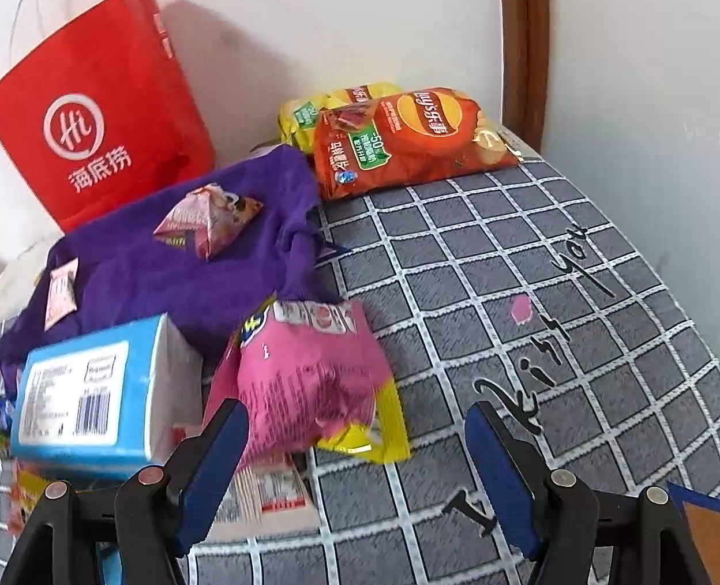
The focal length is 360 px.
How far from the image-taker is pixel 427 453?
171 millimetres

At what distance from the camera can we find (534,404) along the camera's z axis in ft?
0.58

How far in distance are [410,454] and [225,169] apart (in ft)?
1.04

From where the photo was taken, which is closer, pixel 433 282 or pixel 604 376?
pixel 604 376

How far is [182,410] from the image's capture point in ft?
0.59

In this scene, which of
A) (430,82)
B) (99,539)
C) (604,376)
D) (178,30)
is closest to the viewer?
(99,539)

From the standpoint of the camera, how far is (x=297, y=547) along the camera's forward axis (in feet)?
0.48

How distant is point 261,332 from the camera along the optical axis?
16.2cm

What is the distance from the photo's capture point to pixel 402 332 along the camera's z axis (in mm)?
221

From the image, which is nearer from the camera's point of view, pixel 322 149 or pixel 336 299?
pixel 336 299

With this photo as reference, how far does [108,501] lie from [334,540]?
0.422 ft

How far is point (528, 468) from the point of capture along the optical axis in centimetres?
7.0

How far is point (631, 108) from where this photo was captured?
0.945 feet

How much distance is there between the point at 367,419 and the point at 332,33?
1.494 ft

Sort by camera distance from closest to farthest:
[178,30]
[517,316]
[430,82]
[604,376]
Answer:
[604,376] → [517,316] → [178,30] → [430,82]

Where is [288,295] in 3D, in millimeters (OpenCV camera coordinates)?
(-43, 1, 210)

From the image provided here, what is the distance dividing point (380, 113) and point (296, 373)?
0.26m

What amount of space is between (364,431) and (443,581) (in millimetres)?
88

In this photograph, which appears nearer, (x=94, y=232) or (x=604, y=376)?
(x=604, y=376)

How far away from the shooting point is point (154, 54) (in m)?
0.26

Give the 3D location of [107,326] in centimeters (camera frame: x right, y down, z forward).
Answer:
(-23.3, 2.8, 26.6)

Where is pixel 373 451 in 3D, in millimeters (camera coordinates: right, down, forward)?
(7, 78, 163)

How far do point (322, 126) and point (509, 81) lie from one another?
34.7 cm
